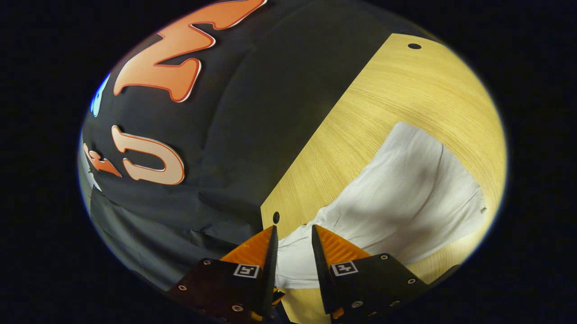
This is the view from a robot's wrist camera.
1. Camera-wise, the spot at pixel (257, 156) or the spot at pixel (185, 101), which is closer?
spot at pixel (185, 101)
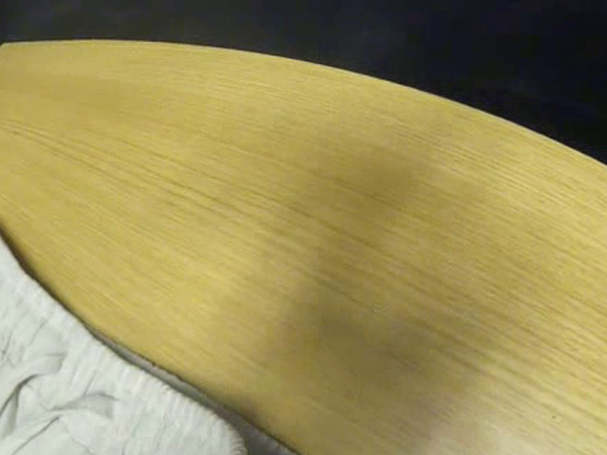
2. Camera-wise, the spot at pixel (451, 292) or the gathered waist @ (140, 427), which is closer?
gathered waist @ (140, 427)
